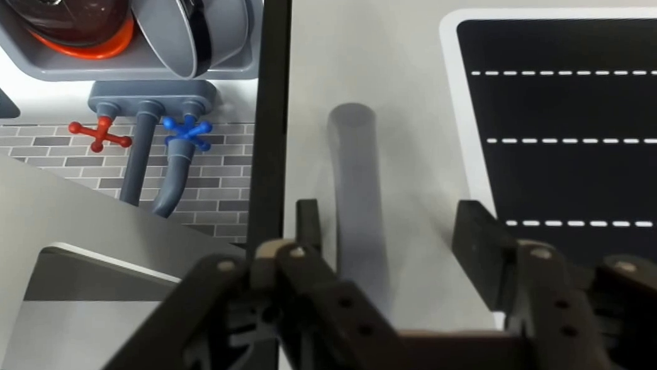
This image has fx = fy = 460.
1. Guess how far the spot at (426, 209) is from the lens. Reply in plain English.
The camera's distance to the spot at (426, 209) comes out to 18.2 centimetres.
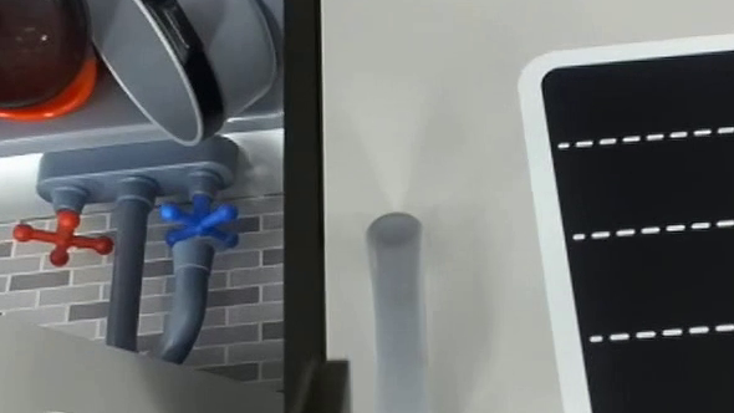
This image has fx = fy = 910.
2. Guess how far the spot at (454, 325) is from the lens. Reply in plain English.
The camera's distance to the spot at (454, 325) comes out to 29.4 centimetres.
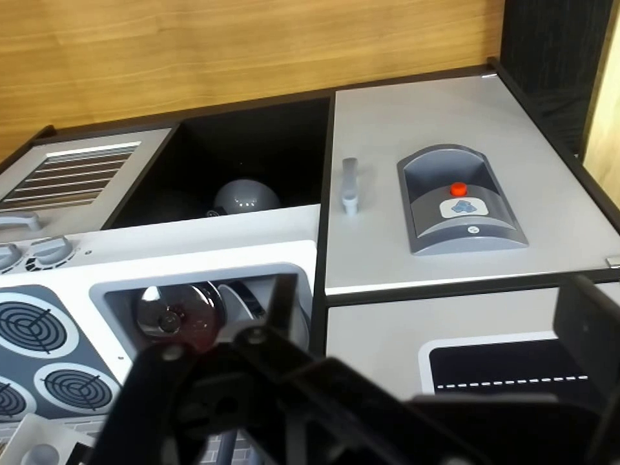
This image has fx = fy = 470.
3. Guess how far the lid located at (187, 316) is from the lens. Reply in plain English.
The camera's distance to the lid located at (187, 316) comes out to 58.5 centimetres.
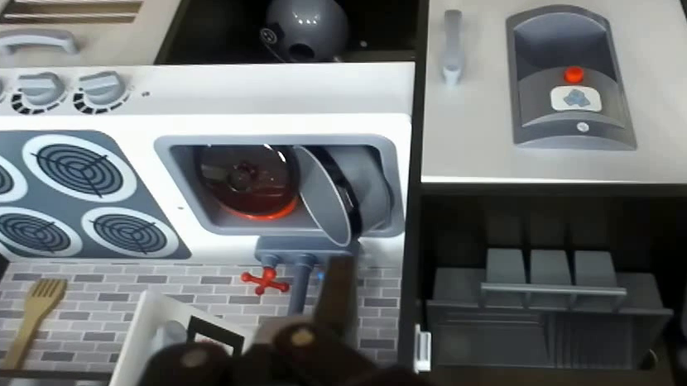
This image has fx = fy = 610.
4. Guess how far the spot at (330, 203) is from the lens. Reply in plain English.
The camera's distance to the spot at (330, 203) comes out to 66.2 centimetres.
